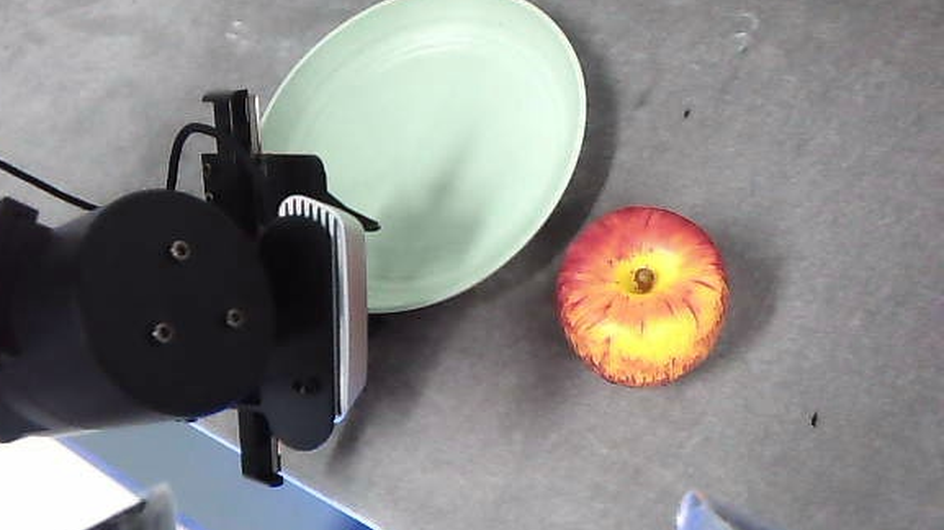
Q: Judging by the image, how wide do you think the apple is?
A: 6.5 cm
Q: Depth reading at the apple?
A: 28.8 cm
